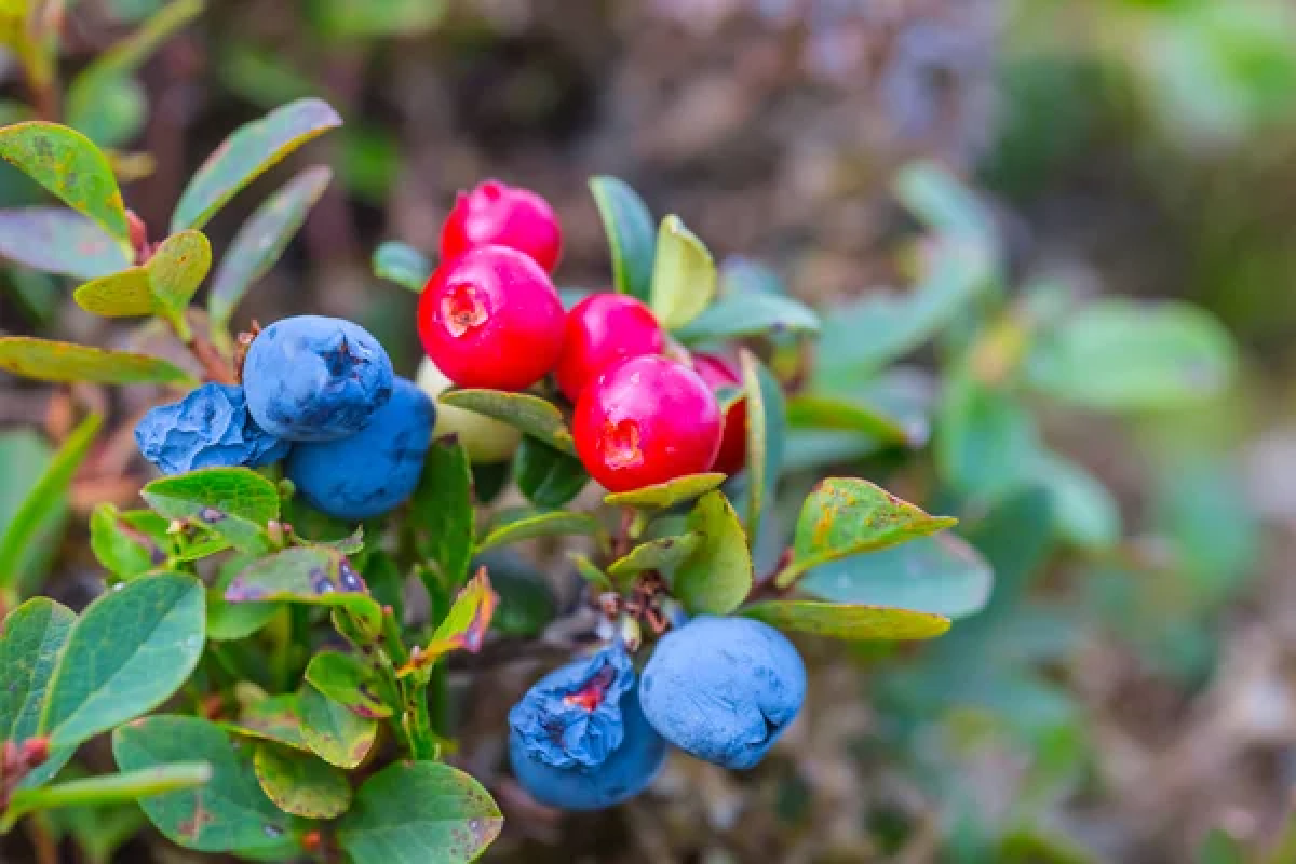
i need the depth for the red berry located at (646,424)
[centimeters] Number only. 9.3
In the real world, how long is the blue berry cluster located at (305,420), in centimeters? Number only. 1.4
Compute the real length of the cluster of red berry located at (579,346). [centimeters] Number only. 1.9
Figure out the length of the green leaf located at (847,621). [centimeters] Number only. 1.0
